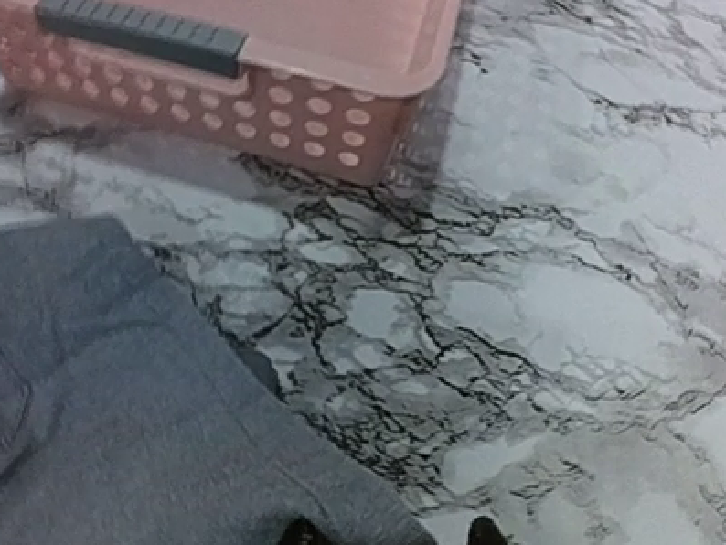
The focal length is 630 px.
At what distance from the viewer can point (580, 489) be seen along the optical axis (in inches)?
9.03

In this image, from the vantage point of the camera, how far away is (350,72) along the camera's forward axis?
18.9 centimetres

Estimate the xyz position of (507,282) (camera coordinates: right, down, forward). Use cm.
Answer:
(6.1, 0.5, 26.1)

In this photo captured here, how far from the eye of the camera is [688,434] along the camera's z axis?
0.244 metres

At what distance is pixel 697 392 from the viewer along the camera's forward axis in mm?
252

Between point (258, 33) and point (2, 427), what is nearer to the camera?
point (2, 427)

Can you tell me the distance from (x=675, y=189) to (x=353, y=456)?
0.696 ft

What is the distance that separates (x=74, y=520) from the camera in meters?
0.148

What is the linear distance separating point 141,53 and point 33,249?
0.251ft

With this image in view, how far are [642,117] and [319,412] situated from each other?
0.233m

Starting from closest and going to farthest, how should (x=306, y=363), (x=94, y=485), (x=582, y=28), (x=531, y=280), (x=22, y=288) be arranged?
(x=94, y=485), (x=22, y=288), (x=306, y=363), (x=531, y=280), (x=582, y=28)

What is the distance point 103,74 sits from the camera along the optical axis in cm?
23.2

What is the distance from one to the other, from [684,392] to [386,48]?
0.718ft

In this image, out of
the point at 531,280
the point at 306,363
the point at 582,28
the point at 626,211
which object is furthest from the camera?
the point at 582,28

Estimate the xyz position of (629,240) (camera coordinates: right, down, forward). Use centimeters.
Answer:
(12.7, -1.4, 27.9)

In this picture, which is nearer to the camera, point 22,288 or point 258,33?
point 22,288

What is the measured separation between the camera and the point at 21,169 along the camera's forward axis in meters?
0.250

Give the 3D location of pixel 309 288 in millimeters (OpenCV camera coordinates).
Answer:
(-21, 6, 248)

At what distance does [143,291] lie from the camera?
0.191m

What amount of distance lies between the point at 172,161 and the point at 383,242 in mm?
98

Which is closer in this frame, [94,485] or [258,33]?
[94,485]

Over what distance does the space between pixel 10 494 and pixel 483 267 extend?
0.200 metres

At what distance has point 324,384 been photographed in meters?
0.234
